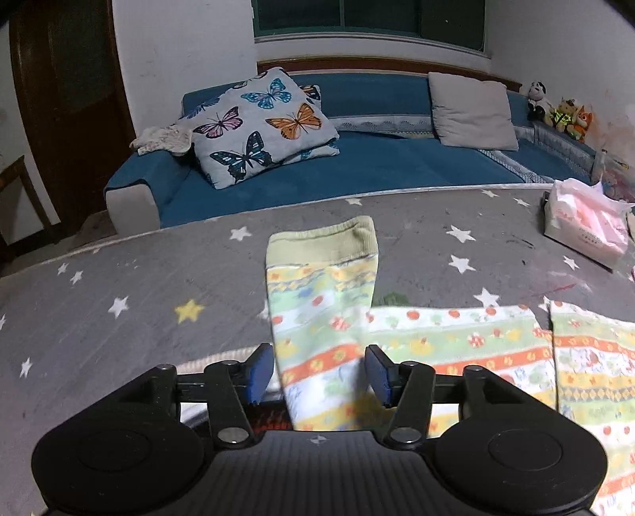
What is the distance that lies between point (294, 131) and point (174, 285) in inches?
43.46

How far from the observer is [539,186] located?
0.385m

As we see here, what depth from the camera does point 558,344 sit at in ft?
0.561

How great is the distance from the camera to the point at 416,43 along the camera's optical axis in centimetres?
168.2

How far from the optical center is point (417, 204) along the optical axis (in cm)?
32.9

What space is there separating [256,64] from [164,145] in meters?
0.775

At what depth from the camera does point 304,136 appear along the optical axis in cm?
116.5

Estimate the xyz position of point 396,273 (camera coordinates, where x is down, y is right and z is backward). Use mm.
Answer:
(-5, 67, -248)

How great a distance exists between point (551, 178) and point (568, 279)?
1.456 metres

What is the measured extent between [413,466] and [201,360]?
180 millimetres

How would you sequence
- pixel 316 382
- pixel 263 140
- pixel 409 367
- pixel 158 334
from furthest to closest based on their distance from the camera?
pixel 263 140 > pixel 158 334 > pixel 316 382 > pixel 409 367

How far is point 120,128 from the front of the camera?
1380 millimetres

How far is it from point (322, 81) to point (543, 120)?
161.0 centimetres

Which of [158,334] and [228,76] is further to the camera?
[228,76]

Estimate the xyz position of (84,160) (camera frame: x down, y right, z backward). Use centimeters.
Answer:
(-82.5, -161.8, -141.8)

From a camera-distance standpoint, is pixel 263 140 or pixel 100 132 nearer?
pixel 263 140

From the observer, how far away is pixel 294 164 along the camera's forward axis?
47.39 inches

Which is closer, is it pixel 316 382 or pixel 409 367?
pixel 409 367

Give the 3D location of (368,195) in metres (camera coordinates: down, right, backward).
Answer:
(-0.102, 0.060, -0.346)

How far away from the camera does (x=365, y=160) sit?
1227 mm

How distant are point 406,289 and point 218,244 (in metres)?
0.190

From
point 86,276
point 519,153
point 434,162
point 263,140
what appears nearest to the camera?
point 86,276

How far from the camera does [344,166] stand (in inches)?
46.23
